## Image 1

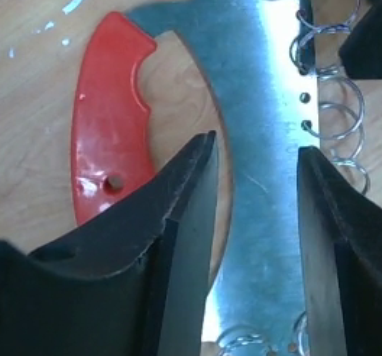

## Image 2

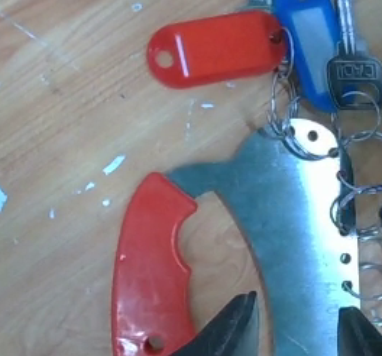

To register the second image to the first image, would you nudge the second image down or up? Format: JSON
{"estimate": "up"}
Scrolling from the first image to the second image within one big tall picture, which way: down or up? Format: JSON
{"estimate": "up"}
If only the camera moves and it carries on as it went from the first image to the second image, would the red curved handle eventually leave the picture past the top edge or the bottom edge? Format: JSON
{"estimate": "the bottom edge"}
